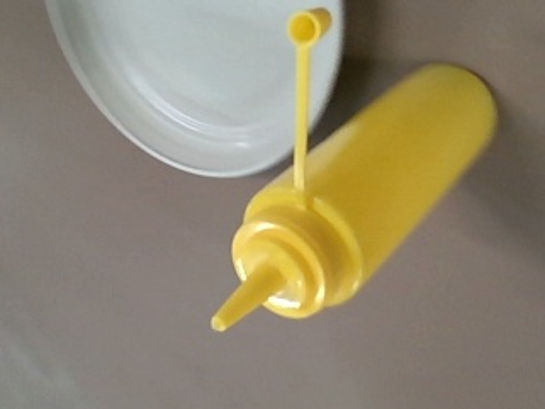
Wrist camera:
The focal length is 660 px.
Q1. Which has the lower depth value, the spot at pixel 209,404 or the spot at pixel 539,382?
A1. the spot at pixel 539,382

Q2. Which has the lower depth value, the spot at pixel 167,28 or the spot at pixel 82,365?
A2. the spot at pixel 167,28

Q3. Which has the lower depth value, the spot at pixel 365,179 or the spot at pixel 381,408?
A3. the spot at pixel 365,179

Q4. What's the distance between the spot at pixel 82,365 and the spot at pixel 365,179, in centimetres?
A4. 51.8 centimetres

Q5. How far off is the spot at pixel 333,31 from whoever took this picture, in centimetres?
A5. 31.0 centimetres

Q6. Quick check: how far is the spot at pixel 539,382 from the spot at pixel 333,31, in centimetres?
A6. 21.7 centimetres

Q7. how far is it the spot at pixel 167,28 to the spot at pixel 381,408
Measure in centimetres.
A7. 27.9 centimetres

